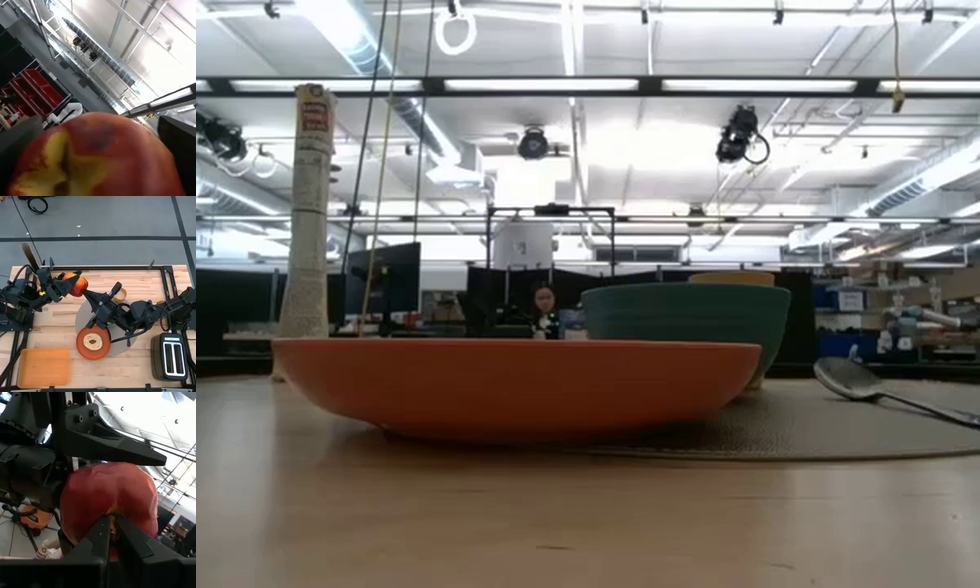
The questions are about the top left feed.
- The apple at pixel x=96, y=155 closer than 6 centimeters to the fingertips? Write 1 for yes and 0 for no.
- 1
